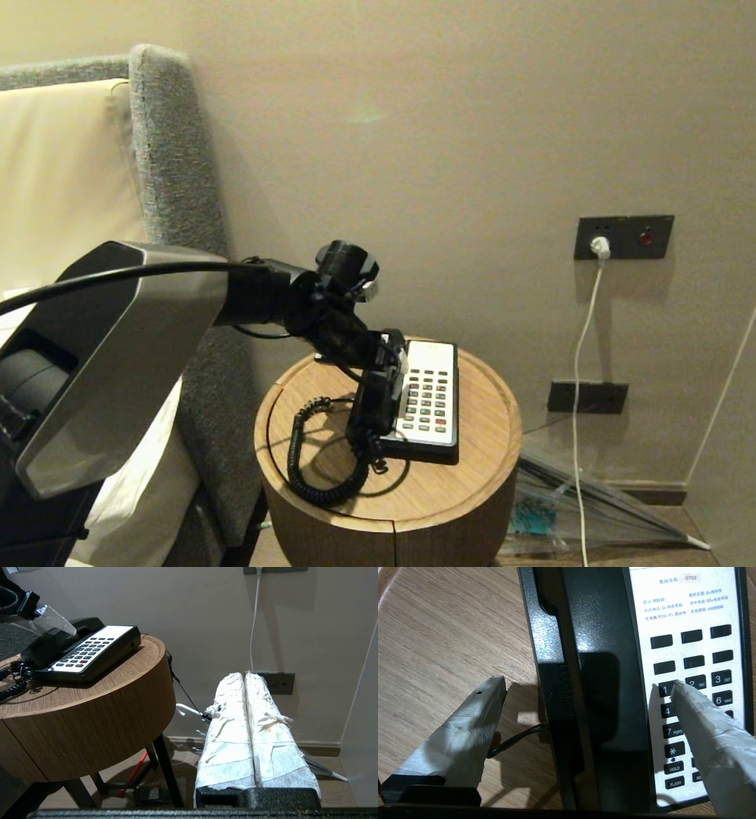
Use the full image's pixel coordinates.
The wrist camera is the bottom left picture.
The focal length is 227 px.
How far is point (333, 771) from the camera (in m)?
0.946
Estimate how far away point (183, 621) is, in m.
0.725
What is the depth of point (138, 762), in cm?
103.4
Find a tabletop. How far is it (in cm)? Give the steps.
Pixel: (104, 683)
Edges: (73, 686), (111, 765)
Size in the image = √((111 − 73)² + (765 − 686)²) = 88 px
Physical size ≈ 16.8 cm
Depth = focal length × physical size / size in the image = 227 × 16.8 / 88 = 43.3 cm
